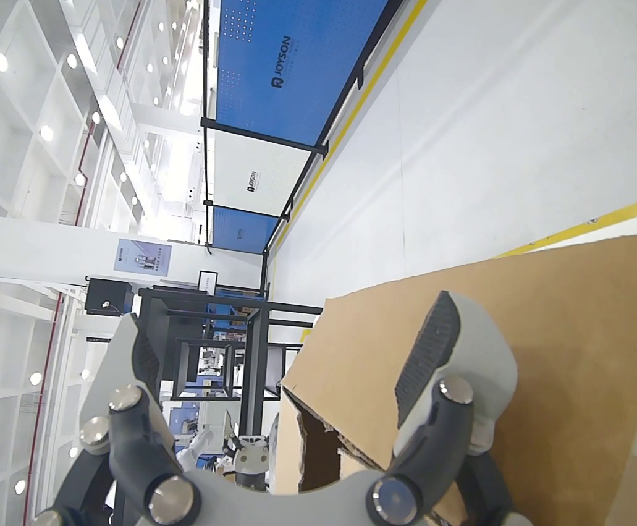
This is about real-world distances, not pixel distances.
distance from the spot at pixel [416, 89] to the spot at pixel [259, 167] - 1935 millimetres.
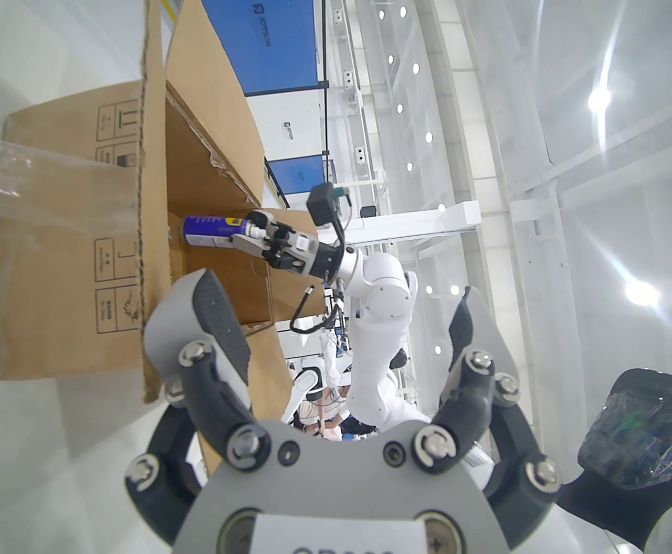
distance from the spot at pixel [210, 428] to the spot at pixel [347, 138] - 6894 millimetres.
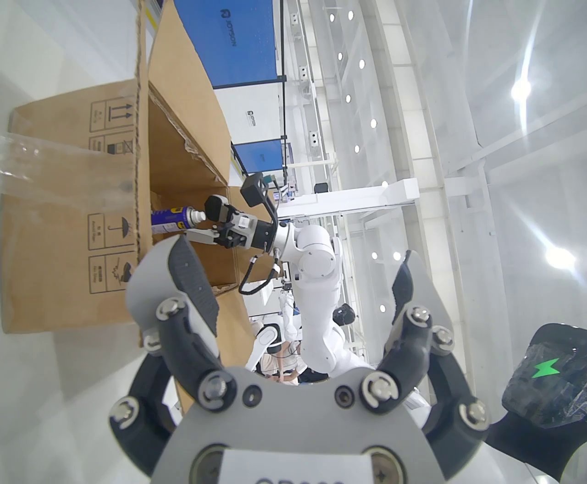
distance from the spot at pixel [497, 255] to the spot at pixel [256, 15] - 5030 millimetres.
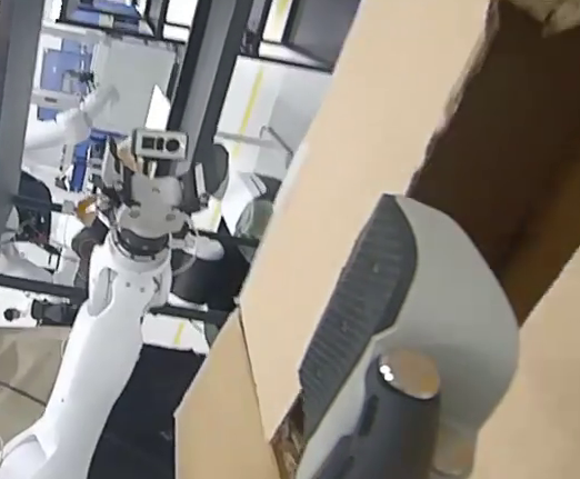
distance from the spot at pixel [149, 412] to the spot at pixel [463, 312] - 982 millimetres.
